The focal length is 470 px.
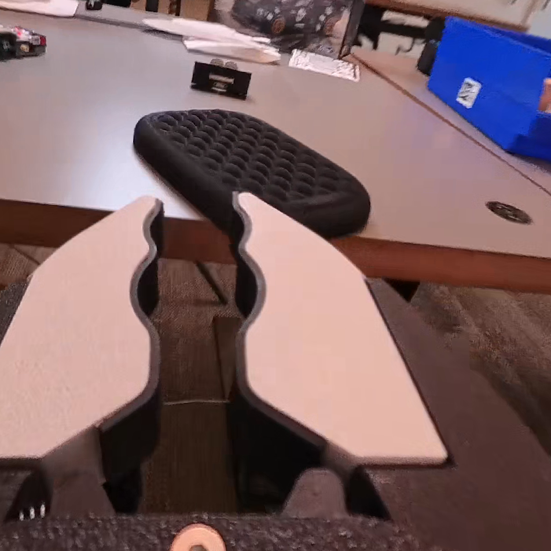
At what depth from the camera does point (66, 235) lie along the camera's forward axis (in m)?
0.26

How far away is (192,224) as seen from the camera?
0.911ft

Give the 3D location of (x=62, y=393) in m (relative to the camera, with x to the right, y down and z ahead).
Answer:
(-0.033, 0.018, 0.069)

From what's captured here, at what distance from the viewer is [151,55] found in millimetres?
567

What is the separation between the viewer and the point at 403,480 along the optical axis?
0.07 metres

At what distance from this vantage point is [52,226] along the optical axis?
0.26 meters

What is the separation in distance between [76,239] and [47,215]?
0.18 m

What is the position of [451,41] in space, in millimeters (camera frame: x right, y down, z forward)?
(242, -338, 685)

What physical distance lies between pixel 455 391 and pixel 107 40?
664mm

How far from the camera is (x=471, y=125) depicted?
62.4cm

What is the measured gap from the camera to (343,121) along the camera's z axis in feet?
1.70

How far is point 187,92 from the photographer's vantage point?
0.48 meters

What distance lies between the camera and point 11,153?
11.12 inches

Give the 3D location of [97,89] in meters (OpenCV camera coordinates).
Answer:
(-0.177, -0.185, 0.420)
